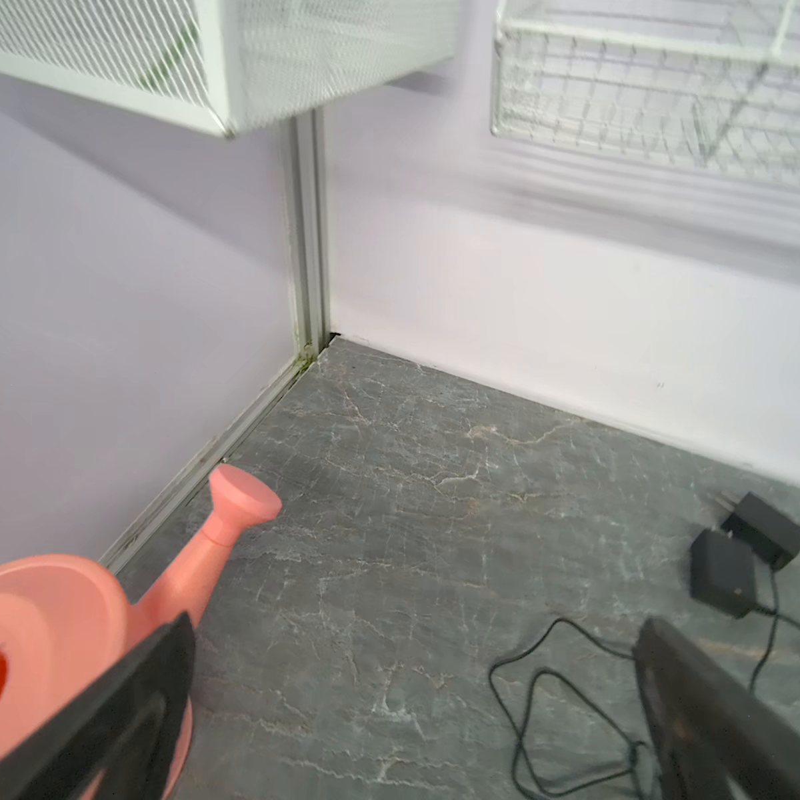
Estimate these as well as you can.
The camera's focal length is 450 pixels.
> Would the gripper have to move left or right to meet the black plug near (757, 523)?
right
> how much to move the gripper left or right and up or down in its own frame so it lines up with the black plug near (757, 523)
0.29 m right, 0.17 m down
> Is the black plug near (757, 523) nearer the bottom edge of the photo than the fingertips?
no
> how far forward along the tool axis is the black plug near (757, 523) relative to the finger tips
0.22 m
